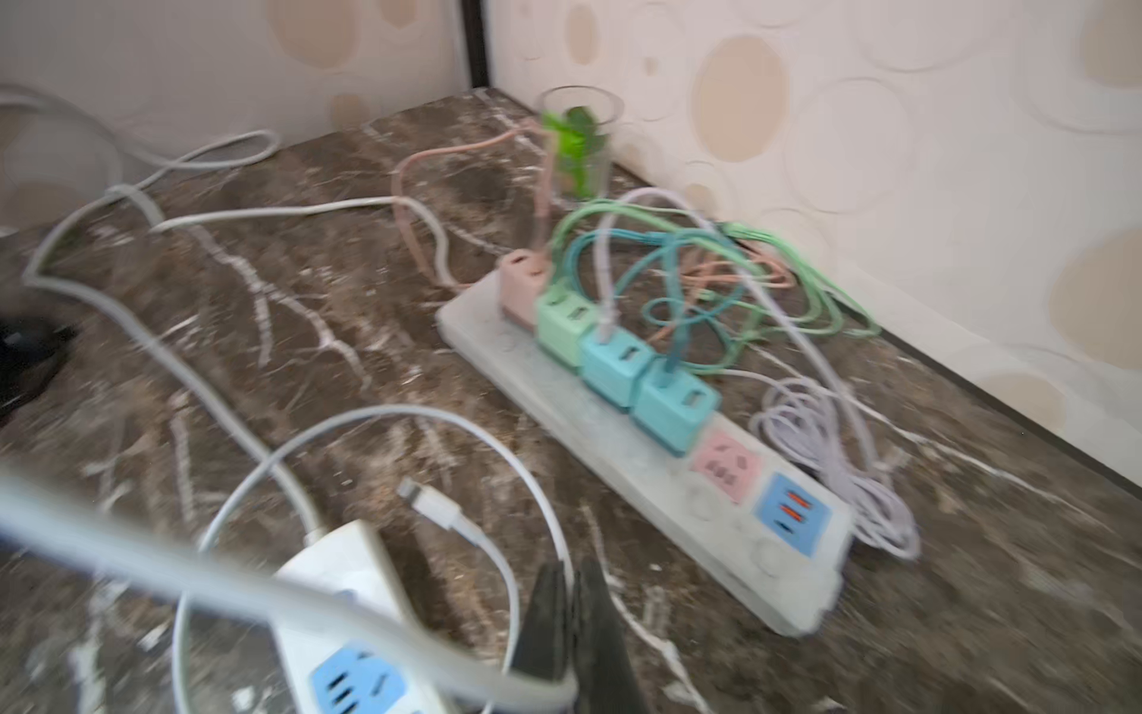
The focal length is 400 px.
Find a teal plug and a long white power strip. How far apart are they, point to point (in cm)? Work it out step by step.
Teal plug: pixel (675, 400), depth ≈ 21.9 cm
Long white power strip: pixel (731, 501), depth ≈ 23.5 cm
Difference across the image ≈ 6.8 cm
Depth difference = 23.5 - 21.9 = 1.6 cm
Distance = √(difference across the image² + depth difference²) = √(6.8² + 1.6²) = 7.0 cm
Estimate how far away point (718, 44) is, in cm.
38.6
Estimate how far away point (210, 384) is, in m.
0.298
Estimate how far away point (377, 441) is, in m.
0.278
